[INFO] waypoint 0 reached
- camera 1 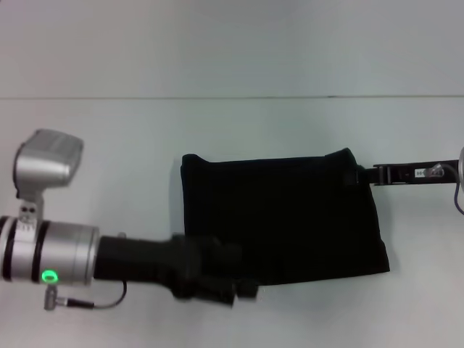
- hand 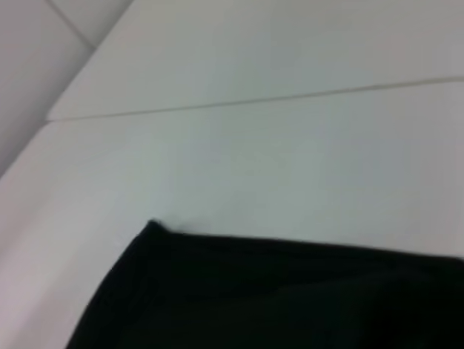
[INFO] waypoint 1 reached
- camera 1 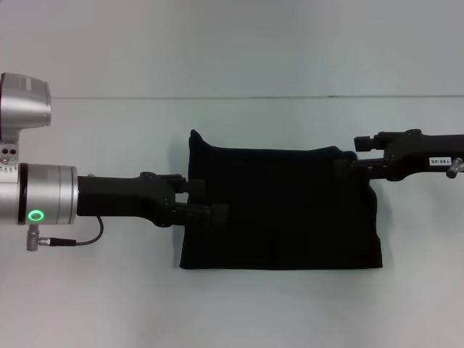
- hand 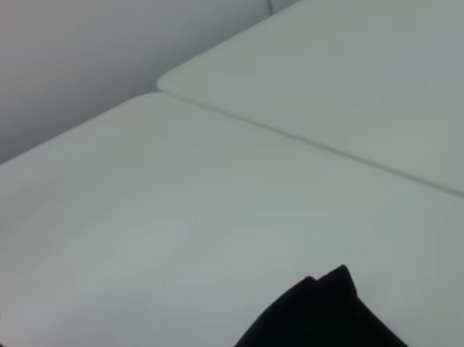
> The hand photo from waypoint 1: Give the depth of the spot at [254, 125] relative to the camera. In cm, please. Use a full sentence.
The range from the camera to the spot at [254, 125] is 70.3 cm.
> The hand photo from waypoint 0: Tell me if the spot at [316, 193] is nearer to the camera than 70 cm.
yes
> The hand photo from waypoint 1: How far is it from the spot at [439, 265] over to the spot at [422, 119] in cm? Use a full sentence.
The distance separating the spot at [439, 265] and the spot at [422, 119] is roughly 17.9 cm.
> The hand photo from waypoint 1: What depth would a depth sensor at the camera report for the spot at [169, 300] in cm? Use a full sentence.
The spot at [169, 300] sits 52.0 cm from the camera.
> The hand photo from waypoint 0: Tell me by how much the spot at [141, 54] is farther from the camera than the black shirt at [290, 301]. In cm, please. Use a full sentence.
The depth gap between the black shirt at [290, 301] and the farther spot at [141, 54] is 42.3 cm.
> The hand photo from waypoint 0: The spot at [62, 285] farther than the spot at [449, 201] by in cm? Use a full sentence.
The spot at [62, 285] is more remote from the camera than the spot at [449, 201] by 16.6 cm.
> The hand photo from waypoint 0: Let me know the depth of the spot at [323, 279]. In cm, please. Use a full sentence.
The camera sees the spot at [323, 279] at a depth of 28.9 cm.
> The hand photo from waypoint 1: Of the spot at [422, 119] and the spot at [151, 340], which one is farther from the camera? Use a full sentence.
As for the spot at [151, 340] and the spot at [422, 119], the farther away is the spot at [422, 119].
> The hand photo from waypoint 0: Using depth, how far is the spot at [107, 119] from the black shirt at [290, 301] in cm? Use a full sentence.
The distance from the spot at [107, 119] to the black shirt at [290, 301] is 43.5 cm.
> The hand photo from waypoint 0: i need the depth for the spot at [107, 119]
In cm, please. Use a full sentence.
The image puts the spot at [107, 119] at a depth of 63.3 cm.
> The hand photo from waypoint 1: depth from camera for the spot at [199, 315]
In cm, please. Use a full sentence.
The estimated depth of the spot at [199, 315] from the camera is 49.8 cm.
